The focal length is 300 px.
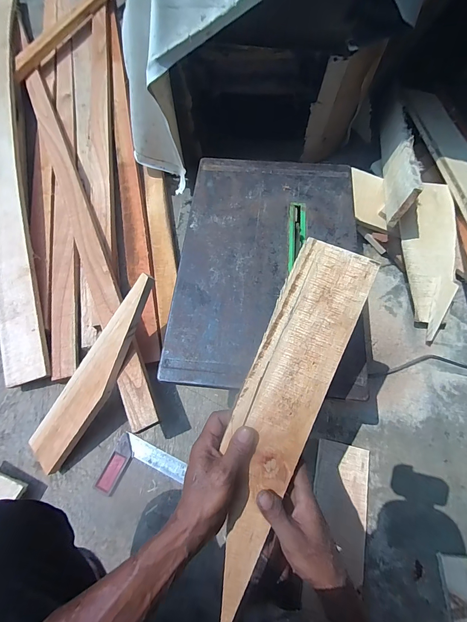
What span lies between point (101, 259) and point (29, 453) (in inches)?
17.91

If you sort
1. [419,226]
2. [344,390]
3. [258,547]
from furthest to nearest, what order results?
[419,226], [344,390], [258,547]

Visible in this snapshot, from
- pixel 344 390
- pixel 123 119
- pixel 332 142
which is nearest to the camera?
pixel 344 390

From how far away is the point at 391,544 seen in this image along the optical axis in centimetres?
57.4

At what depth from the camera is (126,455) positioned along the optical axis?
0.641 meters

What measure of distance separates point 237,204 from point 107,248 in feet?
1.251

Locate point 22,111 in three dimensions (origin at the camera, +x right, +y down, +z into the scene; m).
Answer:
(-0.747, -0.709, 1.070)

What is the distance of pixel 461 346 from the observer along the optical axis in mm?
730

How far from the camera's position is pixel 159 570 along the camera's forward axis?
30.7cm

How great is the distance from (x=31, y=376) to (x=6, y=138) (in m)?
0.748

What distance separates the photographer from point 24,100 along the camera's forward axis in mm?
1093

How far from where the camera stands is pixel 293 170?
2.171ft

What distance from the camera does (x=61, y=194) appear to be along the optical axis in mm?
879

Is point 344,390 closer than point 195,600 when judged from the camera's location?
Yes

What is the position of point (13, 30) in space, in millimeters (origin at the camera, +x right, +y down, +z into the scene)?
(-872, -1112, 1197)

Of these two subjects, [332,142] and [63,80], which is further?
[63,80]

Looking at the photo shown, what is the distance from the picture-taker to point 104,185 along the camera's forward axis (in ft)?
2.938

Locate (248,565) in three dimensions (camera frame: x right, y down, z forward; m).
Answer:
(0.018, 0.320, 0.379)

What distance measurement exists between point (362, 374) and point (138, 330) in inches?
19.51

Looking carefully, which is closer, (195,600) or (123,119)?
(195,600)

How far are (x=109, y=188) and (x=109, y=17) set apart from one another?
3.211 feet

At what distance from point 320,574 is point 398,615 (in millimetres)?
373

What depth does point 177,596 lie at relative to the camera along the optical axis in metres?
0.550
